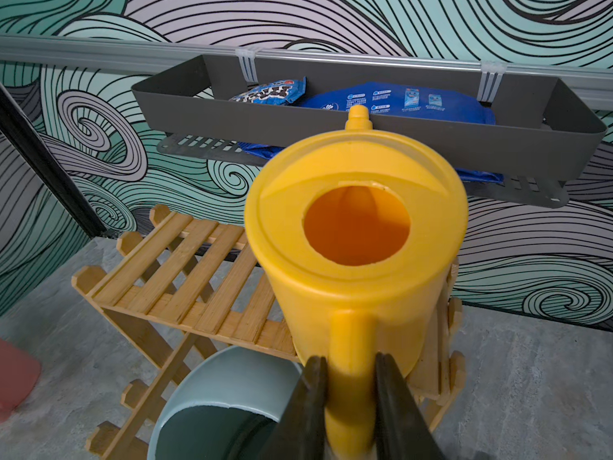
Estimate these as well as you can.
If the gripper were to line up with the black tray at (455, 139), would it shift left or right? My answer: right.
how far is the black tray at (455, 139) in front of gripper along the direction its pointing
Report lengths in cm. About 15 cm.
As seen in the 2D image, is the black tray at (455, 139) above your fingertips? Yes.
